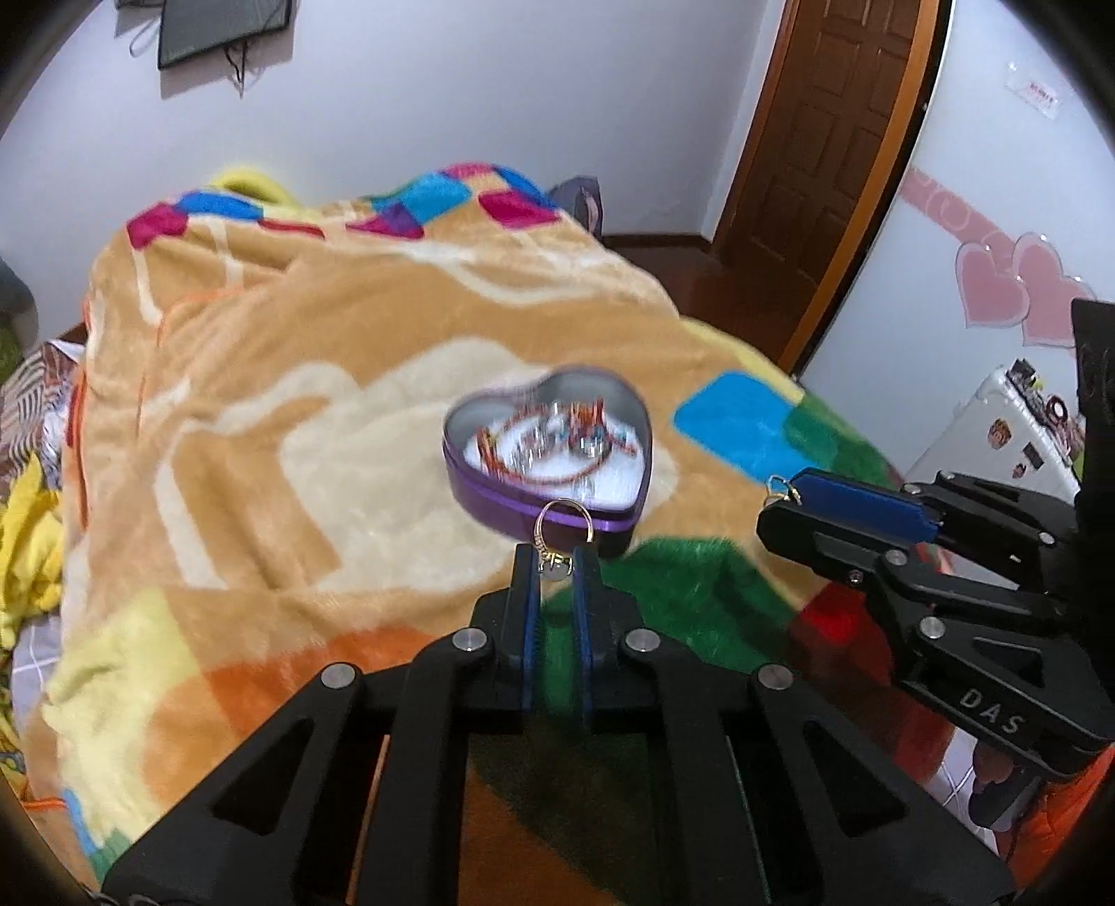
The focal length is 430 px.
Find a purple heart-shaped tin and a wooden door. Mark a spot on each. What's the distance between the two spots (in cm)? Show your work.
Purple heart-shaped tin: at (488, 480), depth ≈ 17.6 cm
Wooden door: at (821, 140), depth ≈ 116.8 cm
Gap across the image ≈ 170.7 cm
Depth gap = 116.8 − 17.6 = 99.2 cm
Total distance = √(gap across the image² + depth gap²) = √(170.7² + 99.2²) = 197.4 cm
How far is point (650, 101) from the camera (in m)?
1.259
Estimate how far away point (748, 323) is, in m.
1.588
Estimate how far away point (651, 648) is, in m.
0.078
